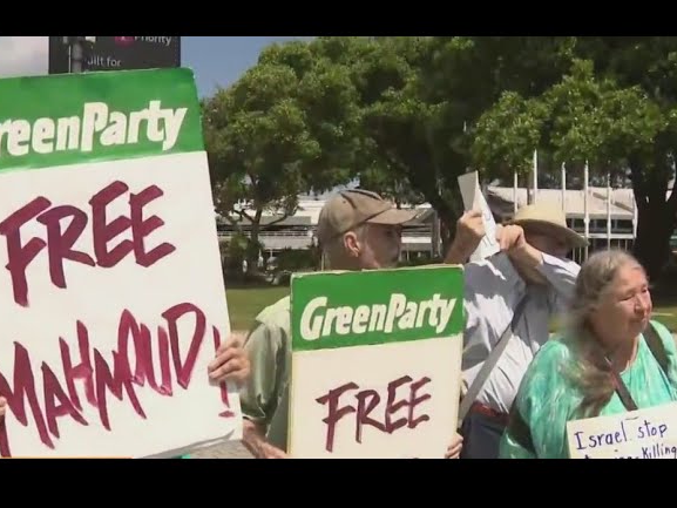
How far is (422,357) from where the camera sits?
256cm

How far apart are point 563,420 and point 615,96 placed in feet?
52.9

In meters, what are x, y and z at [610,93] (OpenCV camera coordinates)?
(4.82, -2.84, 17.91)

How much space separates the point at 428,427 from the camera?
2590 mm

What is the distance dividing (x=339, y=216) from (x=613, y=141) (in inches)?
611

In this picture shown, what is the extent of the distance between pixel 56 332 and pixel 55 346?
0.03m

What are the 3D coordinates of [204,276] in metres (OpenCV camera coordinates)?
(-0.30, 0.05, 2.29)

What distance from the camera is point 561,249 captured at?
351cm

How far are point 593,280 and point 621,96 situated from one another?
15842 mm

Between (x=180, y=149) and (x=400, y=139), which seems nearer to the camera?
(x=180, y=149)

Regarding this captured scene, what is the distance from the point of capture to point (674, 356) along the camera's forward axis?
2.85 metres

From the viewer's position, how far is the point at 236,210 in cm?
3906

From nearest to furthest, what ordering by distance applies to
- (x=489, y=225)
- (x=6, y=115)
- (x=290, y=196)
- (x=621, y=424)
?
(x=6, y=115) → (x=621, y=424) → (x=489, y=225) → (x=290, y=196)

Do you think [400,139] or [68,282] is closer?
[68,282]

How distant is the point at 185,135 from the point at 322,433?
78 cm

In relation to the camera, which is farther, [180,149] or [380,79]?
[380,79]

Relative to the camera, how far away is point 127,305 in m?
2.23

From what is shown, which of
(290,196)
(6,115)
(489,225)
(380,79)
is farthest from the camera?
(290,196)

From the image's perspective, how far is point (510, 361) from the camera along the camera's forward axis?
3.34 m

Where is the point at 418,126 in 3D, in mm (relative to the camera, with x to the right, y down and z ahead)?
(2177, -3490, 27646)

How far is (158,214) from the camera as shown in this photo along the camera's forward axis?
227 cm

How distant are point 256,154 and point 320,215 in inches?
1063

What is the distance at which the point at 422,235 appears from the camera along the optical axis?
59017 mm
